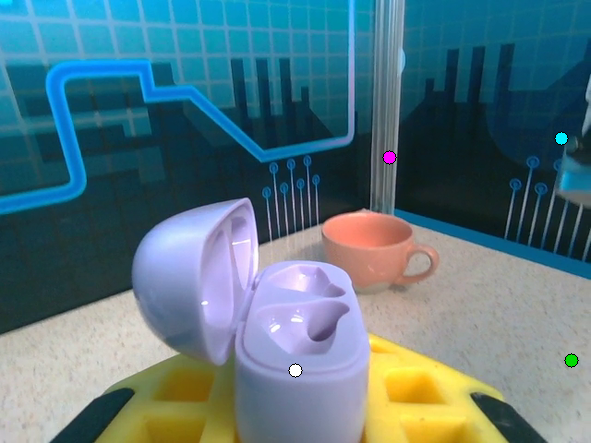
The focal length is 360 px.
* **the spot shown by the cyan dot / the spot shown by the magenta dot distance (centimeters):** 29
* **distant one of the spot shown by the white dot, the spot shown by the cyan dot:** spot shown by the cyan dot
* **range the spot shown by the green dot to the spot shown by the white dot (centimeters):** 41
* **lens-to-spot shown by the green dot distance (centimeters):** 34
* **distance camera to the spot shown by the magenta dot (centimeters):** 74
